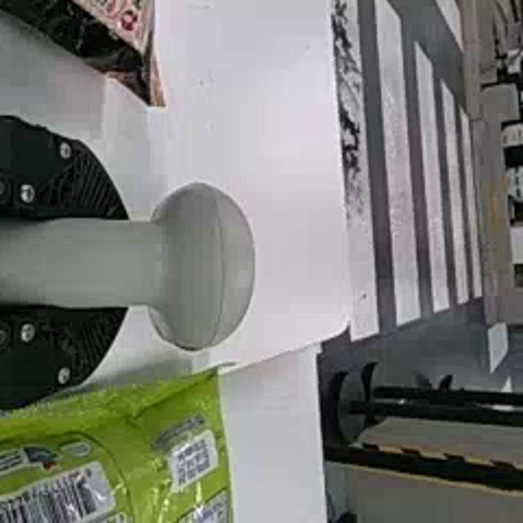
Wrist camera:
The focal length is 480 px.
| the barcode near (195, 456) width, estimated | 2 centimeters |
